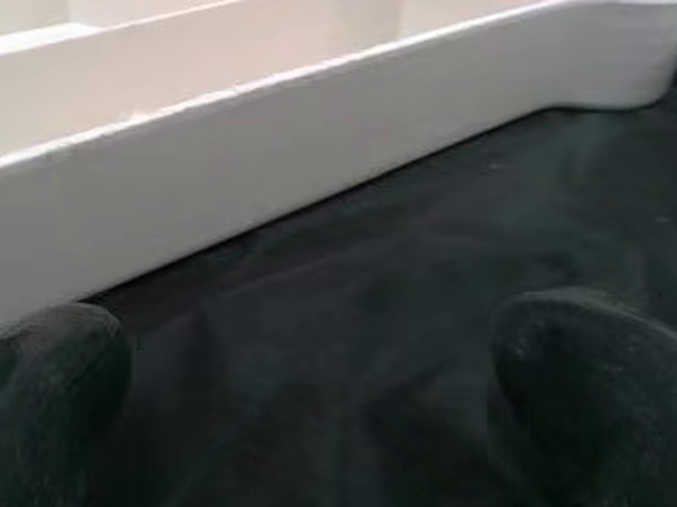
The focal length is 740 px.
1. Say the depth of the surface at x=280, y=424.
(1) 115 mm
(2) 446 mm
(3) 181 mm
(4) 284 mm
1
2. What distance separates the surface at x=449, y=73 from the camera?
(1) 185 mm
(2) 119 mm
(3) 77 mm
1
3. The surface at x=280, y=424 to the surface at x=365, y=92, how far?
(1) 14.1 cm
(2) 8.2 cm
2
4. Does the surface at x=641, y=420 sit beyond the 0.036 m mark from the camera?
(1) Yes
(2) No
1
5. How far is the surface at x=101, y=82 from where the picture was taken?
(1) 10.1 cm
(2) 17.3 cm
2
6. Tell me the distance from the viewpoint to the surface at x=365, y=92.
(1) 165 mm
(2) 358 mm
1
